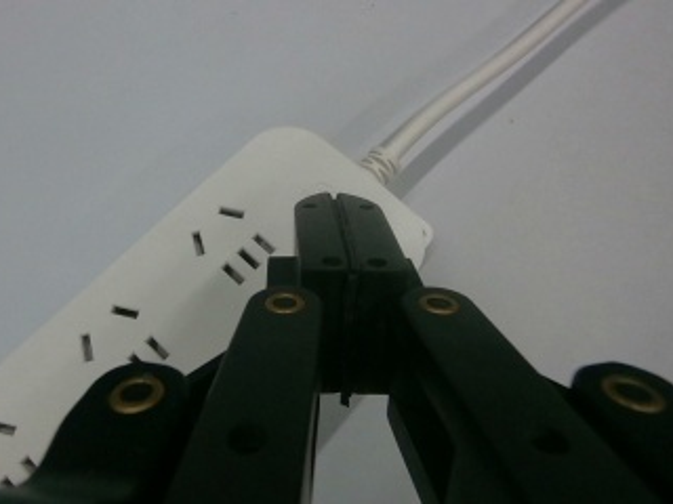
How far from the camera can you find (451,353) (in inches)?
2.64

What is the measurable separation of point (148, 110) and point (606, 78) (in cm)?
20.1

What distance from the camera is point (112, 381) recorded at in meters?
0.060

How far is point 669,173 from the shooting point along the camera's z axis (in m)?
0.196

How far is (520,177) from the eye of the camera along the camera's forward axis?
190 millimetres

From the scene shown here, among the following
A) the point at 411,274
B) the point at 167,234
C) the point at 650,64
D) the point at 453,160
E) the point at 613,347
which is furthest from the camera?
the point at 650,64

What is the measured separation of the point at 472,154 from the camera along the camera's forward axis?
191mm

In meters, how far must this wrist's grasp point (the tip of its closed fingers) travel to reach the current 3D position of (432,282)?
0.068

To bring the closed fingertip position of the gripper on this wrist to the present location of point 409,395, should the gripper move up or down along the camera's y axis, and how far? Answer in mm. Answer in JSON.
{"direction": "down", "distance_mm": 22}

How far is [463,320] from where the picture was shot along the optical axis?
7.5 cm

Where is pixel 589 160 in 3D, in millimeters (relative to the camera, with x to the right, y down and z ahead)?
(103, -38, 195)

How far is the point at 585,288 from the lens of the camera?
0.175 metres

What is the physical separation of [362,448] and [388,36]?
0.570 feet

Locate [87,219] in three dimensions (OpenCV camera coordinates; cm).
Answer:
(-9.5, -1.2, 16.6)

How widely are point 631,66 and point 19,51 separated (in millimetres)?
274

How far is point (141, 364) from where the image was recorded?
6.3 cm

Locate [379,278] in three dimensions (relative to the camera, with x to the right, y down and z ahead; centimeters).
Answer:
(0.8, 0.5, 8.5)

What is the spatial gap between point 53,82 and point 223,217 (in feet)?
0.386

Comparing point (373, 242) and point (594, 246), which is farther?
point (594, 246)

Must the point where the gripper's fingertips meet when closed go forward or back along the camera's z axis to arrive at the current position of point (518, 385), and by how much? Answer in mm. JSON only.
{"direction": "back", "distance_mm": 50}

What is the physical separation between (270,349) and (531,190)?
0.155m

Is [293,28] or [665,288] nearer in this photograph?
[665,288]

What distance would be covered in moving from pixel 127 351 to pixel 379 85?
148mm

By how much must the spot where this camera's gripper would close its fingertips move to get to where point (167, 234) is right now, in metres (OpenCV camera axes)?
(-0.052, -0.007, 0.022)

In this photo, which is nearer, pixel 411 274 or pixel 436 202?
pixel 411 274

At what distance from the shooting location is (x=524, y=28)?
0.218 metres

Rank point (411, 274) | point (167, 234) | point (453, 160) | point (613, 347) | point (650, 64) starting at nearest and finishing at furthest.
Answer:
point (411, 274) < point (167, 234) < point (613, 347) < point (453, 160) < point (650, 64)
